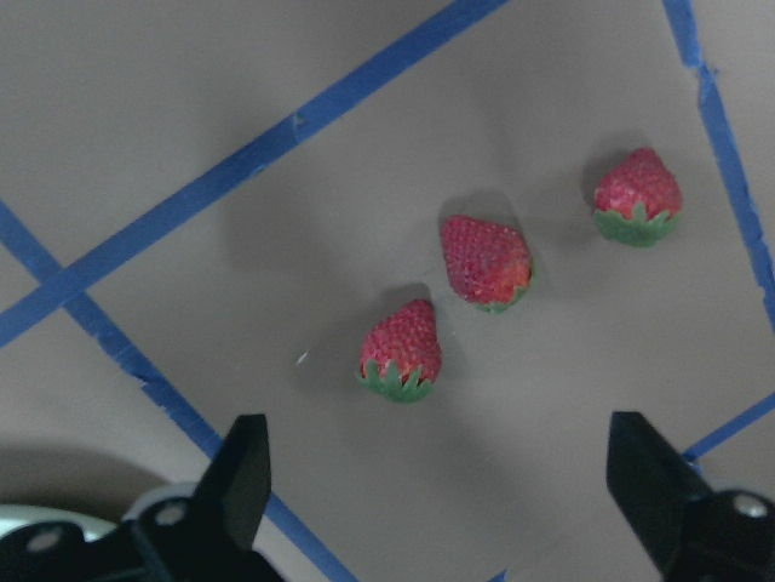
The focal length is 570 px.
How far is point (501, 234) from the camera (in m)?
0.20
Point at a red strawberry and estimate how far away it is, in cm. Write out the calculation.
Location: (488, 260)
Edge pixels: (444, 255), (530, 276)
Span in pixels = √((530 - 444)² + (276 - 255)²) = 89 px
True span ≈ 3.2 cm
Depth = focal length · true span / span in pixels = 570 · 3.2 / 89 = 20.5 cm
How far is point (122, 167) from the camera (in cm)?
18.7
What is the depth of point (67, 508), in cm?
22.3
